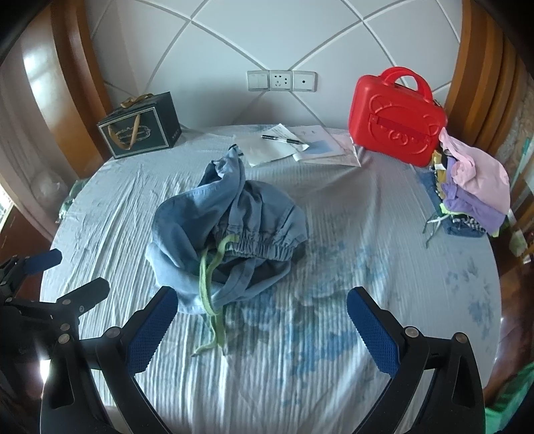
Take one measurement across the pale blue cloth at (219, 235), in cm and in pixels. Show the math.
Actual size ≈ 20.0 cm
Edge pixels: (184, 193), (264, 289)
Size in pixels = √((264 − 184)² + (289 − 193)²) = 125 px
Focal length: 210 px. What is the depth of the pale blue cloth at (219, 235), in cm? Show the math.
Distance from the camera = focal length × actual size / size in pixels = 210 × 20.0 / 125 = 33.6 cm
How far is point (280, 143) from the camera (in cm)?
56.0
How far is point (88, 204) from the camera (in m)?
0.49
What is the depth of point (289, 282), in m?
0.34
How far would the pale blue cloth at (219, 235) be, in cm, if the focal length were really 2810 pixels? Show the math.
Distance from the camera = focal length × actual size / size in pixels = 2810 × 20.0 / 125 = 449.6 cm
